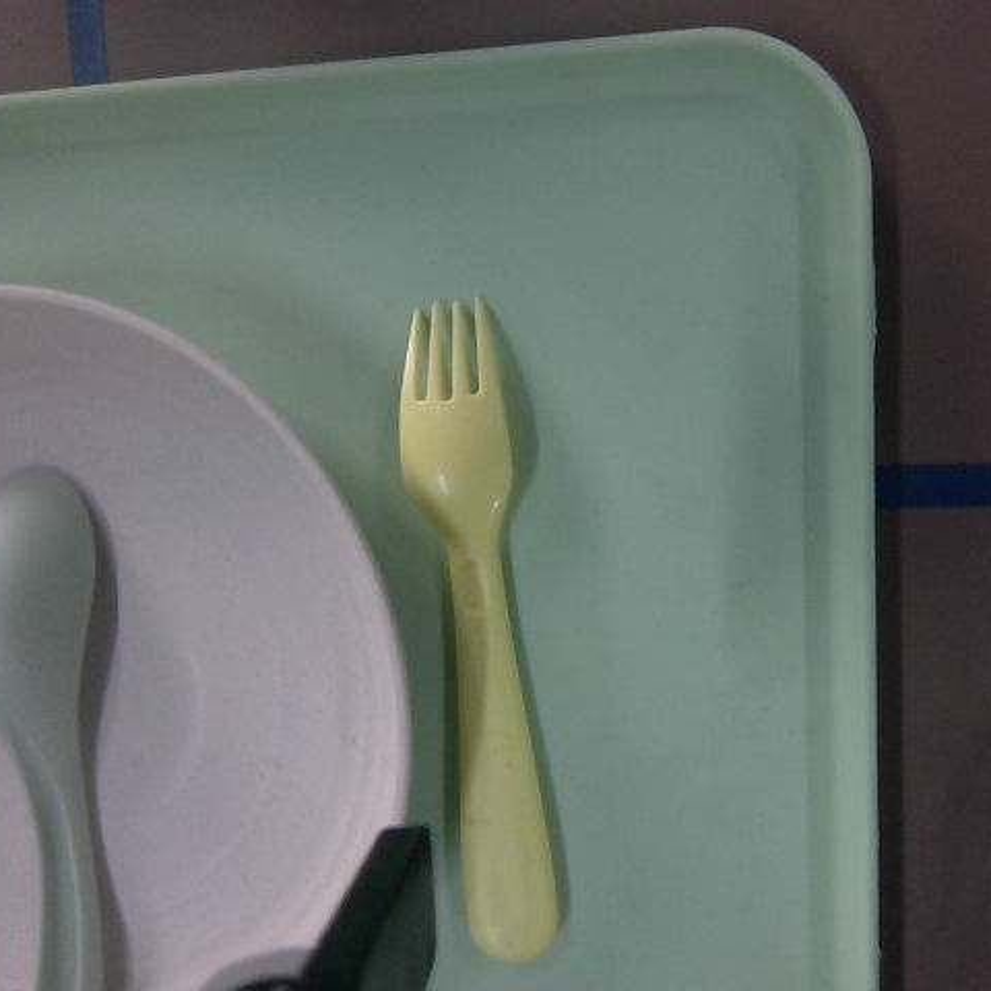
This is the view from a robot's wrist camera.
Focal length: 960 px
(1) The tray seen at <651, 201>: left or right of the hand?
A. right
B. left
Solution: B
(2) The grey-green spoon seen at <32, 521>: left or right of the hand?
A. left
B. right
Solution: A
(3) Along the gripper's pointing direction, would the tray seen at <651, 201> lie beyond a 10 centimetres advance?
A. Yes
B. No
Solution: B
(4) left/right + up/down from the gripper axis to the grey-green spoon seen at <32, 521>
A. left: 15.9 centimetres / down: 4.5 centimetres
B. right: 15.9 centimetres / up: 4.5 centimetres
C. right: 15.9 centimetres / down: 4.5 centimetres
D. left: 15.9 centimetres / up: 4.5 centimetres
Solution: D
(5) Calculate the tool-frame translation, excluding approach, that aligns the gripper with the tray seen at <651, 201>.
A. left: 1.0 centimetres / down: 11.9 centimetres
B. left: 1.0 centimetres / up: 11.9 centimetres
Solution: B
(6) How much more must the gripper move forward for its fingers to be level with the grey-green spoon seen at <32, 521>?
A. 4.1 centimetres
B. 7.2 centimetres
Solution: B
